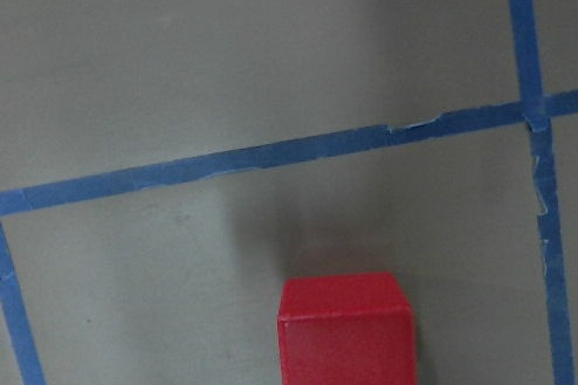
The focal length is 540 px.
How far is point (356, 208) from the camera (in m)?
0.195
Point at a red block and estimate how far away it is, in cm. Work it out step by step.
Location: (345, 328)
Opposite edges: (281, 359), (414, 349)
Apparent span = √((414 - 281)² + (359 - 349)²) = 133 px
Actual span ≈ 4.0 cm
Depth = focal length · actual span / apparent span = 540 · 4.0 / 133 = 16.2 cm
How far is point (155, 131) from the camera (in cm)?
18.7
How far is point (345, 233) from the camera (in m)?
0.197
